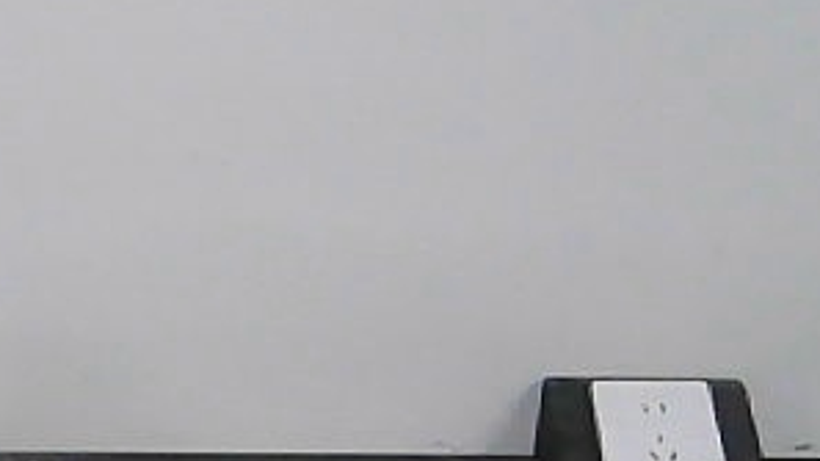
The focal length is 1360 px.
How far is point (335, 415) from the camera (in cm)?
103.7
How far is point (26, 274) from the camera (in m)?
1.00
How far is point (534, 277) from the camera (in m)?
0.98
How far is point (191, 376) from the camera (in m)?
1.03
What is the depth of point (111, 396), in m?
1.04
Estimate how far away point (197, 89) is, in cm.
93.8
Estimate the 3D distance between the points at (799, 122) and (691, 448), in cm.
23.9
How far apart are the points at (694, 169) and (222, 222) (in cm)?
33.5
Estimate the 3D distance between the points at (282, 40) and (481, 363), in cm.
28.5
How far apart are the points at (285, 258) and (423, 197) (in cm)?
10.8
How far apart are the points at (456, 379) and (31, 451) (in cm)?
32.9
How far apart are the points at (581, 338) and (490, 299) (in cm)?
7.8
